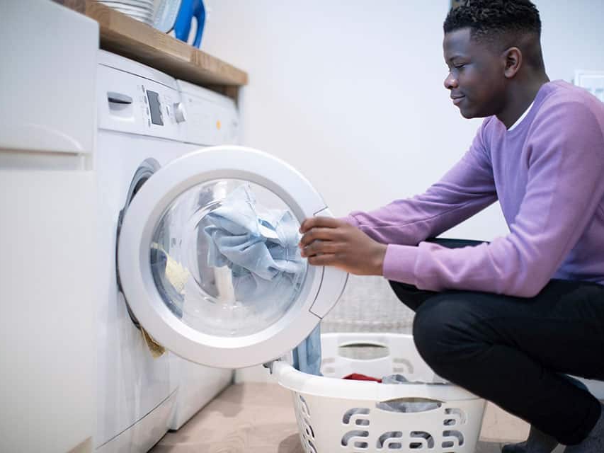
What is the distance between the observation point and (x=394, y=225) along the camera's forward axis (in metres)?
1.50

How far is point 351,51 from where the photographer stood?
2.07 meters

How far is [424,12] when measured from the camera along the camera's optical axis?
2032mm

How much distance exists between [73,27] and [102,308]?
501 millimetres

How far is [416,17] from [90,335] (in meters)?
1.40

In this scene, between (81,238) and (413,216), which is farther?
(413,216)

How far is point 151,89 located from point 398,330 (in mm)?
1073

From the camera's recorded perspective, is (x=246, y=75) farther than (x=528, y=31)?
Yes

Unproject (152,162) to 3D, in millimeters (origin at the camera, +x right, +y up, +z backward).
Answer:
(-324, 139, -1462)

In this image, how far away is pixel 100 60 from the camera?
4.11 feet

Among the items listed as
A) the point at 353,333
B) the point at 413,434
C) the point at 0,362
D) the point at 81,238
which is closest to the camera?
the point at 0,362

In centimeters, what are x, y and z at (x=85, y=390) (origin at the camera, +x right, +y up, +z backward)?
(-37, -28, -115)

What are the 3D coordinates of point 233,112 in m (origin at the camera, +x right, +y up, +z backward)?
(-0.21, 0.35, -2.07)

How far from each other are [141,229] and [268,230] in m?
0.26

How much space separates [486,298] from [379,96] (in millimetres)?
1037

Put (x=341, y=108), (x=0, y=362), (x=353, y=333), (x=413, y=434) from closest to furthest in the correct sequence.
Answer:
1. (x=0, y=362)
2. (x=413, y=434)
3. (x=353, y=333)
4. (x=341, y=108)

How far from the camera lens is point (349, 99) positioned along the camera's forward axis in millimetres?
2084

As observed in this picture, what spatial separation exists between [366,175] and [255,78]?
1.53ft

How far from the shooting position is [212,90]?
2135 mm

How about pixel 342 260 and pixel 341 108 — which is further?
pixel 341 108

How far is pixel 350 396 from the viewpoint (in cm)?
127

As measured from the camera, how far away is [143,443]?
58.5 inches

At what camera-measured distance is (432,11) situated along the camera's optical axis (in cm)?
203
